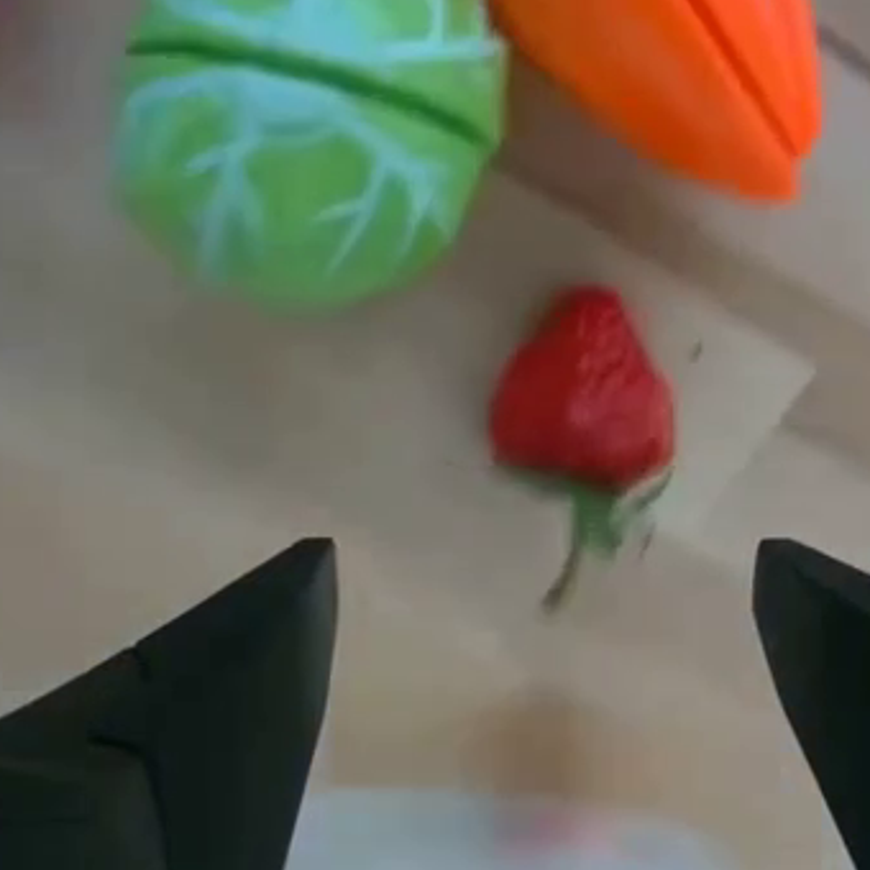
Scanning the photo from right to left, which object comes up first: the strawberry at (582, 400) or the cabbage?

the strawberry

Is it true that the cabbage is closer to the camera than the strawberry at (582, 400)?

yes

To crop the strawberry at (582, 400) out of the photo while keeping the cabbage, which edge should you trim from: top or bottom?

bottom

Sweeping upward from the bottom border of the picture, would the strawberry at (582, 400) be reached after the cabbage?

no

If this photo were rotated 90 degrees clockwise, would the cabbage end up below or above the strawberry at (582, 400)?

above

